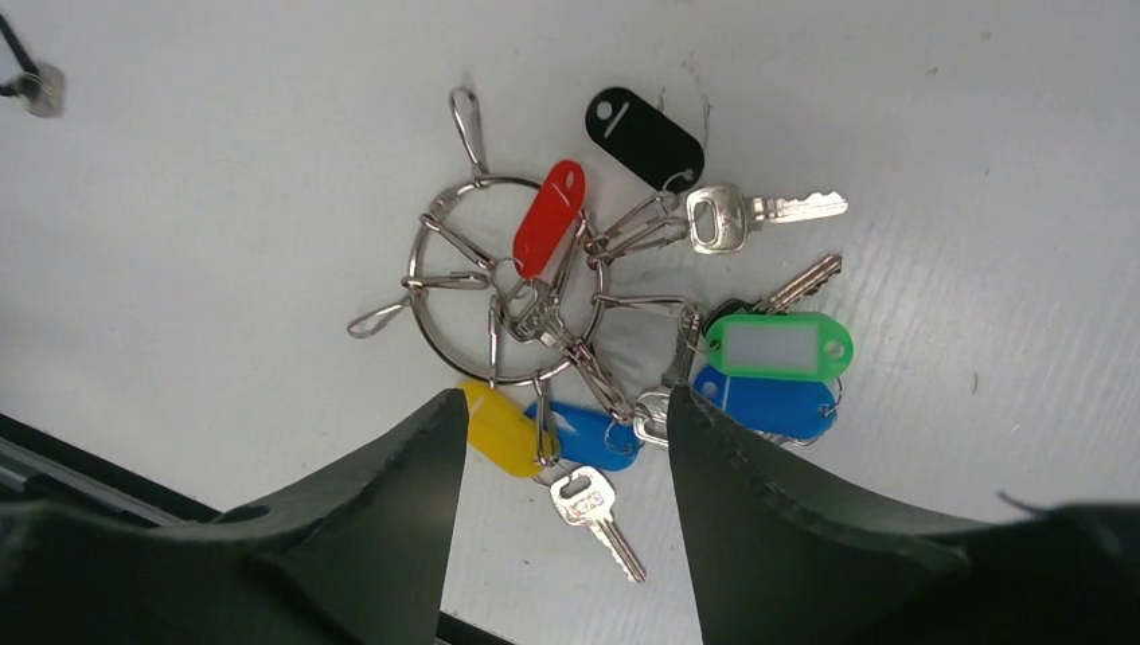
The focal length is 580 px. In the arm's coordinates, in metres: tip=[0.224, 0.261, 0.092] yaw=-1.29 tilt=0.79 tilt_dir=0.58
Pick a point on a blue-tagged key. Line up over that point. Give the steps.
Blue-tagged key: pixel (600, 442)
Spot straight below the gripper: (627, 347)
Gap right in the image ≈ -0.010 m
Gap up in the image ≈ -0.038 m
Image right, in the arm's axes = (cos(yaw), sin(yaw)) = (cos(-1.29), sin(-1.29)) = (0.277, -0.961)
Image up, in the arm's axes = (-sin(yaw), cos(yaw)) = (0.961, 0.277)
Move = gap right × image right + gap up × image up = -0.010 × (0.277, -0.961) + (-0.038) × (0.961, 0.277) = (-0.039, -0.001) m
New position = tip + move = (0.224, 0.261) + (-0.039, -0.001) = (0.185, 0.260) m
Length of the move = √((-0.039)² + (-0.001)²) = 0.039 m
Lined up to begin with (within 0.02 m)? 0.039 ≥ 0.02, so no
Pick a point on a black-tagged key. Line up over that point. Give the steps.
Black-tagged key: pixel (635, 133)
Spot straight below the gripper: (627, 347)
Gap right in the image ≈ 0.004 m
Gap up in the image ≈ 0.078 m
Image right, in the arm's axes = (cos(yaw), sin(yaw)) = (cos(-1.29), sin(-1.29)) = (0.277, -0.961)
Image up, in the arm's axes = (-sin(yaw), cos(yaw)) = (0.961, 0.277)
Move = gap right × image right + gap up × image up = 0.004 × (0.277, -0.961) + 0.078 × (0.961, 0.277) = (0.076, 0.018) m
New position = tip + move = (0.224, 0.261) + (0.076, 0.018) = (0.300, 0.279) m
Length of the move = √(0.076² + 0.018²) = 0.078 m
Lined up to begin with (within 0.02 m)? 0.078 ≥ 0.02, so no
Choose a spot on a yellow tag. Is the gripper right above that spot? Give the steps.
Yellow tag: pixel (500, 430)
Spot straight below the gripper: (627, 347)
Gap right in the image ≈ -0.048 m
Gap up in the image ≈ -0.034 m
Image right, in the arm's axes = (cos(yaw), sin(yaw)) = (cos(-1.29), sin(-1.29)) = (0.277, -0.961)
Image up, in the arm's axes = (-sin(yaw), cos(yaw)) = (0.961, 0.277)
Move = gap right × image right + gap up × image up = -0.048 × (0.277, -0.961) + (-0.034) × (0.961, 0.277) = (-0.046, 0.037) m
New position = tip + move = (0.224, 0.261) + (-0.046, 0.037) = (0.178, 0.298) m
Length of the move = √((-0.046)² + 0.037²) = 0.059 m
Lined up (within 0.02 m)? 0.059 ≥ 0.02, so no
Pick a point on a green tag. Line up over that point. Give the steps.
Green tag: pixel (793, 346)
Spot straight below the gripper: (627, 347)
Gap right in the image ≈ 0.060 m
Gap up in the image ≈ 0.003 m
Image right, in the arm's axes = (cos(yaw), sin(yaw)) = (cos(-1.29), sin(-1.29)) = (0.277, -0.961)
Image up, in the arm's axes = (-sin(yaw), cos(yaw)) = (0.961, 0.277)
Move = gap right × image right + gap up × image up = 0.060 × (0.277, -0.961) + 0.003 × (0.961, 0.277) = (0.020, -0.057) m
New position = tip + move = (0.224, 0.261) + (0.020, -0.057) = (0.244, 0.204) m
Length of the move = √(0.020² + (-0.057)²) = 0.060 m
Lined up to begin with (within 0.02 m)? 0.060 ≥ 0.02, so no
